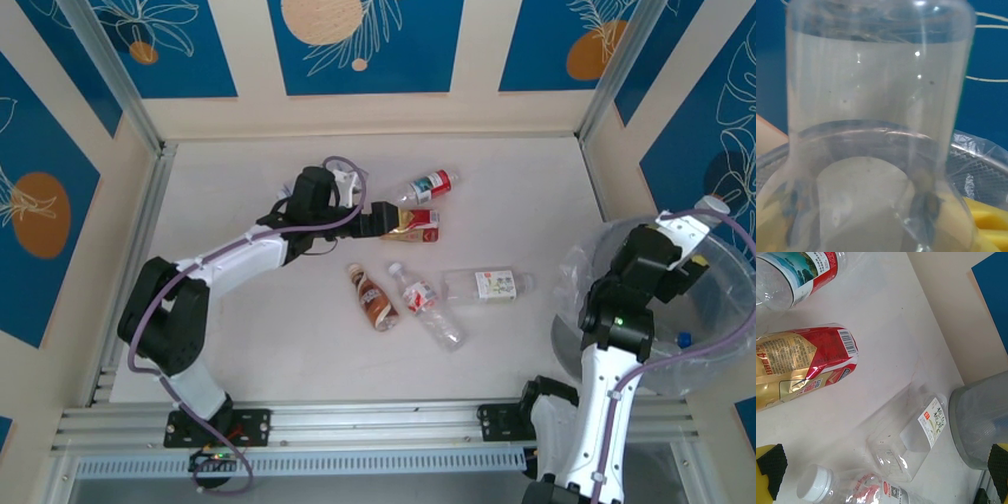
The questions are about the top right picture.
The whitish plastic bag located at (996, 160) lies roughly 5 in from the fingertips.
